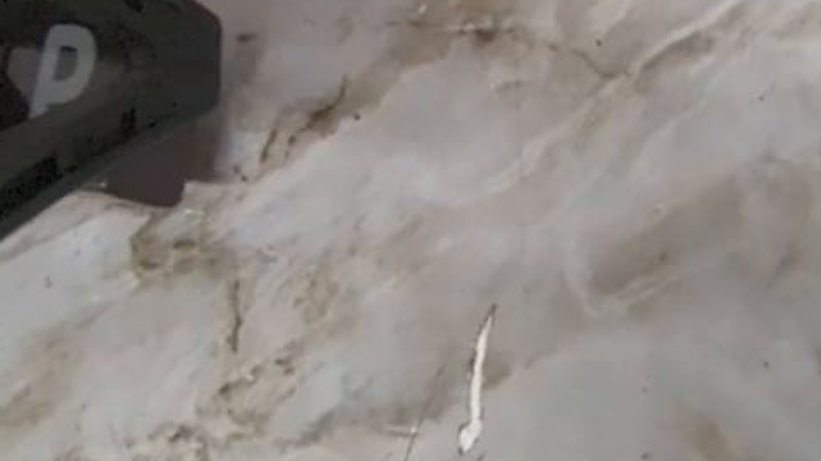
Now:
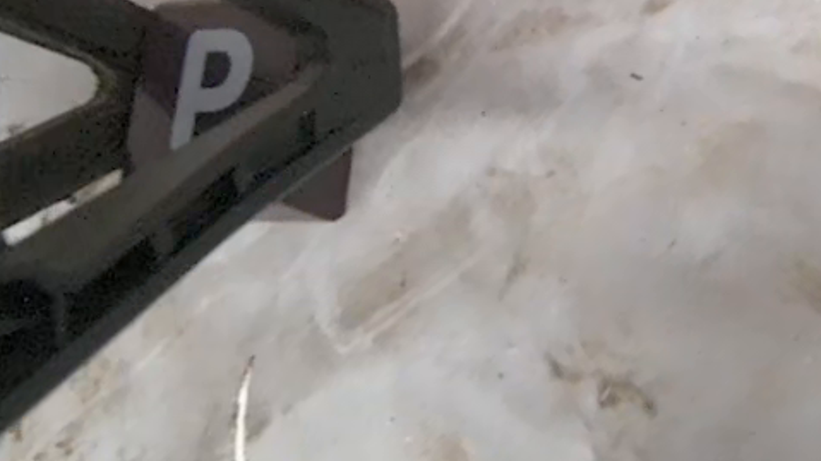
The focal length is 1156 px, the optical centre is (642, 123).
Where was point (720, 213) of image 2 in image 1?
out of view
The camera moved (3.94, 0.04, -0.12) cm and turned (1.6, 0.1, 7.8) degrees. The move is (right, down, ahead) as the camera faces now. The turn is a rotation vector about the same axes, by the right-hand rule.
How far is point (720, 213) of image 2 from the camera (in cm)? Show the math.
Same point in image 1: out of view, so can't triangulate
Depth by eye ≈ 14.9 cm
